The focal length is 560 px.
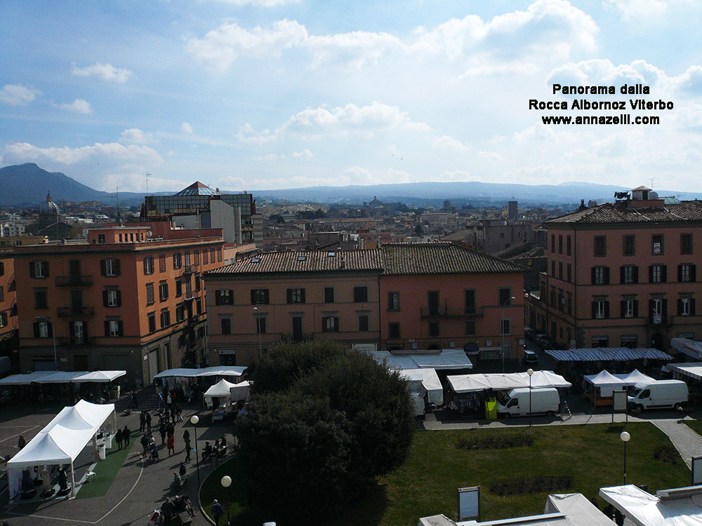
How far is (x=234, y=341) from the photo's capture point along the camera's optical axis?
42.8 m

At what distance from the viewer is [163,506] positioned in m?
21.3

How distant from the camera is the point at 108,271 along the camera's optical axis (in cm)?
4206

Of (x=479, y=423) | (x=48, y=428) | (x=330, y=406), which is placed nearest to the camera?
(x=330, y=406)

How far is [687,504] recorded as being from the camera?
1694 cm

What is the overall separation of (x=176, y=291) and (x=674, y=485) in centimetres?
3817

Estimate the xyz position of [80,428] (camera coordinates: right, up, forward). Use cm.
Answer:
(-1314, -806, 2714)

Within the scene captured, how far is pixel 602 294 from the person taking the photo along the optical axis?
4409 centimetres

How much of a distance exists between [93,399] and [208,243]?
19963 millimetres

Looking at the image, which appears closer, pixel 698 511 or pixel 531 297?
pixel 698 511

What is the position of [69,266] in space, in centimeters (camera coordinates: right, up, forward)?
(-2133, -29, 4231)

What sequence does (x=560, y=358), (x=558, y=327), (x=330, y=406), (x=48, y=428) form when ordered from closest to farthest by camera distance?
(x=330, y=406) < (x=48, y=428) < (x=560, y=358) < (x=558, y=327)

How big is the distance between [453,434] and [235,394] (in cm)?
1368

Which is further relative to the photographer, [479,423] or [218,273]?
[218,273]

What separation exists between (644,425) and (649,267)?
17.8 meters

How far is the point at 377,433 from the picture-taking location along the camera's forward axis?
70.0ft

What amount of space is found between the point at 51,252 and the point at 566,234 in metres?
40.7

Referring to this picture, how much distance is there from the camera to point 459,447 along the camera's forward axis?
28.2 metres

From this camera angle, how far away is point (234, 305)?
140ft

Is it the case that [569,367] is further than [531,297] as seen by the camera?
No

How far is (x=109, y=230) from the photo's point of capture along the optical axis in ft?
159

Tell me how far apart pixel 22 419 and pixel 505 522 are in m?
32.2

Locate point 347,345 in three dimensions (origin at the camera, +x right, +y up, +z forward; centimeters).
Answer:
(-24, -621, 4209)
